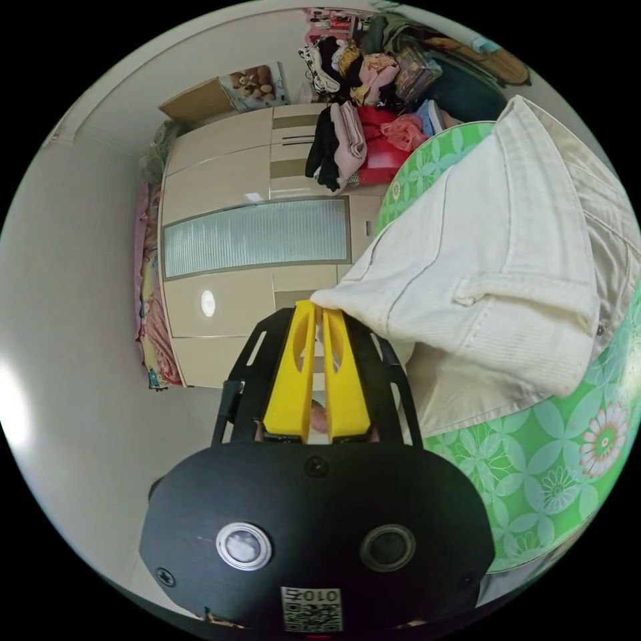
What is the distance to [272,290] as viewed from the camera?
4.083ft

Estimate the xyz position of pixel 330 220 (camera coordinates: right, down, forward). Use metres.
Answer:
(0.061, -0.701, 1.120)

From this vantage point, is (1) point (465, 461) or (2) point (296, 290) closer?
(1) point (465, 461)

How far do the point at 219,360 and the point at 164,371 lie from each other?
0.670 metres

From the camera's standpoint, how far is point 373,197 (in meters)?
1.053

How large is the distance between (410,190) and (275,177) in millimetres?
1059

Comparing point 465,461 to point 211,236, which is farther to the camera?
point 211,236

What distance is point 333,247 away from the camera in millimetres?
1170

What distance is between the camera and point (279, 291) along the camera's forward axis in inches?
49.12

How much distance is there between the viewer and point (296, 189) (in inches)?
41.56

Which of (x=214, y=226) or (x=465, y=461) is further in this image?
(x=214, y=226)

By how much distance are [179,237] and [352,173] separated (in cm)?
131.8

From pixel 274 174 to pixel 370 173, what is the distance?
0.665 m

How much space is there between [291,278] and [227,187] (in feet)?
2.783

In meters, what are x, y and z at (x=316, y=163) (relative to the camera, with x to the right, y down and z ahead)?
(-0.028, -0.928, 0.826)

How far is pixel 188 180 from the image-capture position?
38.02 inches

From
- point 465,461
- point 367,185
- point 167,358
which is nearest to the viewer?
point 465,461

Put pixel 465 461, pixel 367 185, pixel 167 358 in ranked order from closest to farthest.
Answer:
pixel 465 461 → pixel 367 185 → pixel 167 358

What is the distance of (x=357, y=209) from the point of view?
3.551 ft

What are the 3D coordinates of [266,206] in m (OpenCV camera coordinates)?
(-0.369, -0.815, 1.086)

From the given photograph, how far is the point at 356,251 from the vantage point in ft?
3.835

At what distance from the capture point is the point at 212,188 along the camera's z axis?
1.014m

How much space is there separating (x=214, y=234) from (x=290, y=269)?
64.2 cm
